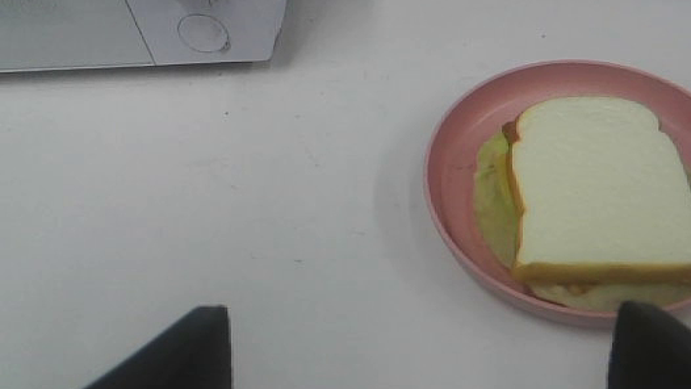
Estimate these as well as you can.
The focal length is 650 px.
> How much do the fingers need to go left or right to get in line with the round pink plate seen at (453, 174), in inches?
Right by 1.2 inches
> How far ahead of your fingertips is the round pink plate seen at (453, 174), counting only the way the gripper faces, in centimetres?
~31.5 centimetres
